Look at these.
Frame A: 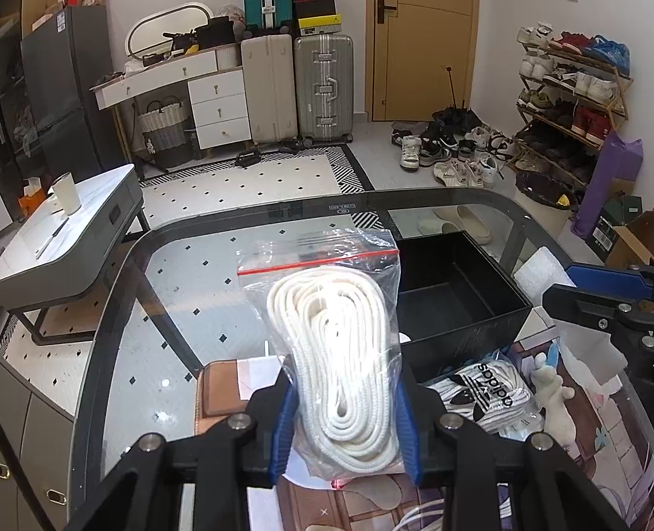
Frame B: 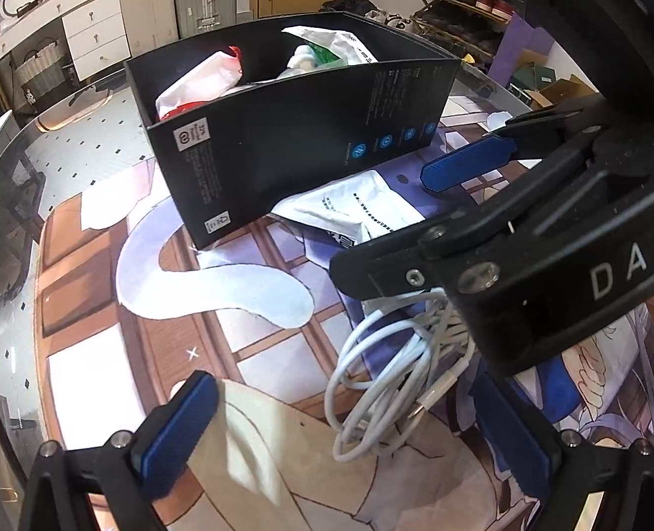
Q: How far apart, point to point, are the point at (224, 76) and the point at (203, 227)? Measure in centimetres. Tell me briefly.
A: 9.1 centimeters
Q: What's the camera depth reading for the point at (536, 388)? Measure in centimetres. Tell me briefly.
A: I'd say 11.9 centimeters.
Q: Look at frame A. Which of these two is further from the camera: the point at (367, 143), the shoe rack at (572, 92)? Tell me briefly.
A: The point at (367, 143) is the more distant one.
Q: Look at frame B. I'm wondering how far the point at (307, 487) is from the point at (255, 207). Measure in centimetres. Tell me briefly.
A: Best guess: 13.0 centimeters.
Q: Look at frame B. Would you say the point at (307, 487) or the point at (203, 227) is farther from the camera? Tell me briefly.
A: The more distant is the point at (203, 227).
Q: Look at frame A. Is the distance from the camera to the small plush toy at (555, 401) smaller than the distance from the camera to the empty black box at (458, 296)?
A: yes
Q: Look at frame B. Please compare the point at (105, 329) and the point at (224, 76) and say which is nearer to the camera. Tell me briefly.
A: Should be the point at (105, 329).
